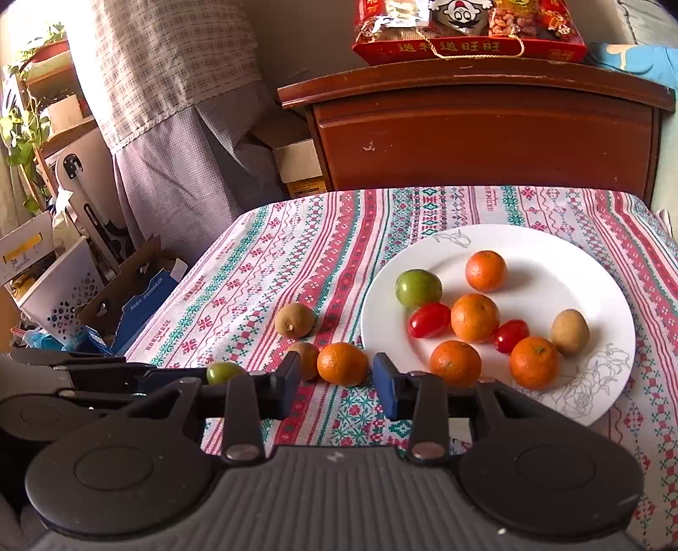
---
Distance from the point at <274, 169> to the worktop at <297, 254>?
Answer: Roughly 30.6 centimeters
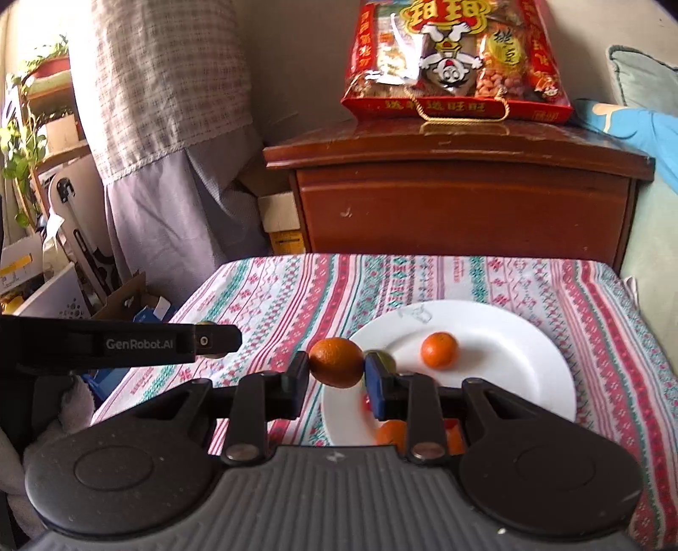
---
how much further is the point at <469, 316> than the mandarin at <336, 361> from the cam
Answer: Roughly 14.6 centimeters
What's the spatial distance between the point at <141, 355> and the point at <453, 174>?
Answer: Roughly 33.8 centimeters
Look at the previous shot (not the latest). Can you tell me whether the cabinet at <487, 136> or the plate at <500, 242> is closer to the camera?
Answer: The plate
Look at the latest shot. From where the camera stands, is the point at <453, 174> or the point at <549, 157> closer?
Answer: The point at <549, 157>
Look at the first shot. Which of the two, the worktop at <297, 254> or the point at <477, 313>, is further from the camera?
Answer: The worktop at <297, 254>
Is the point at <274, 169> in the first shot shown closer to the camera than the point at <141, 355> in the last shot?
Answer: No
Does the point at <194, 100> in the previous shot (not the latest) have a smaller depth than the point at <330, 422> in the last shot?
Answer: No
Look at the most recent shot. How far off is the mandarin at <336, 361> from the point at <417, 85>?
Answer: Roughly 48.6 centimeters
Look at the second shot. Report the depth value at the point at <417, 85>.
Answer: Roughly 43.3 centimeters
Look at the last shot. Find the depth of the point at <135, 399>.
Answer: Roughly 26.9 centimeters
